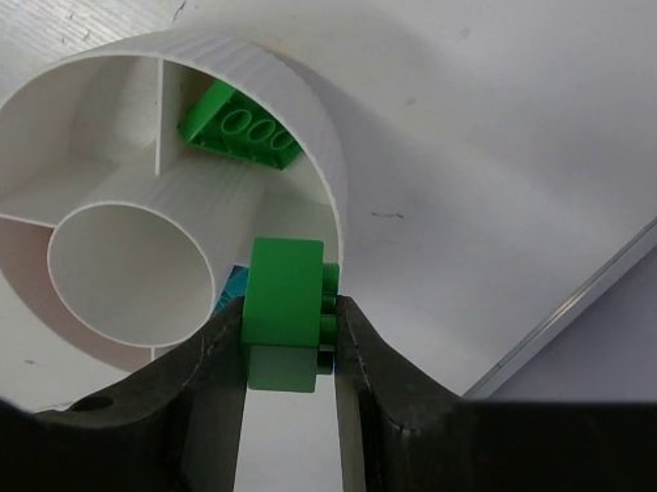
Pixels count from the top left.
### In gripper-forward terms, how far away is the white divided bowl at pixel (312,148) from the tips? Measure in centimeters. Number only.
6.4

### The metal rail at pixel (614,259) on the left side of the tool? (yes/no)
No.

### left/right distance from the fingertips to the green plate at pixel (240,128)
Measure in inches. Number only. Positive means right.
-0.9

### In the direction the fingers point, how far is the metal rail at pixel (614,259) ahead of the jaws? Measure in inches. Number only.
4.0

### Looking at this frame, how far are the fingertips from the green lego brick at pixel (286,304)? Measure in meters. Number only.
0.015

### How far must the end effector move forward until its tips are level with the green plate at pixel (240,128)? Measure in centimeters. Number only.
8.5

